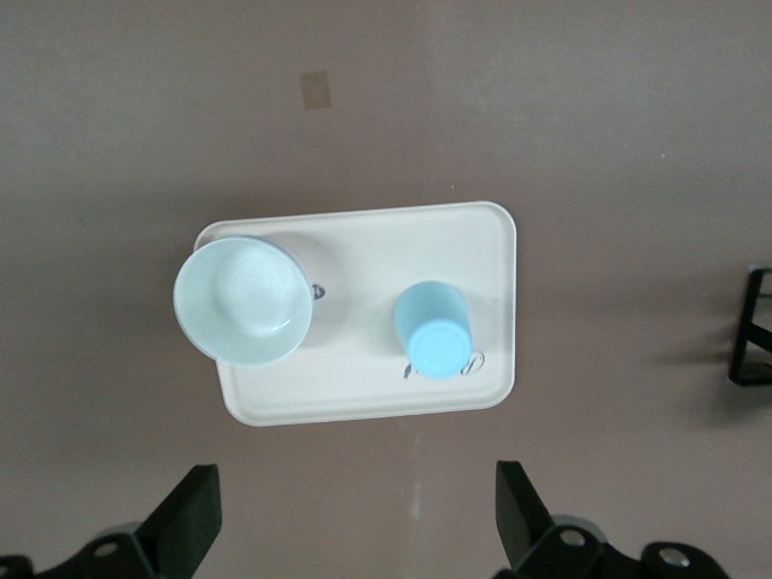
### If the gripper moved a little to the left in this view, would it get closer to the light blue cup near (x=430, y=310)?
no

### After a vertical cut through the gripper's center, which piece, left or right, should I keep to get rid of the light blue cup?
left

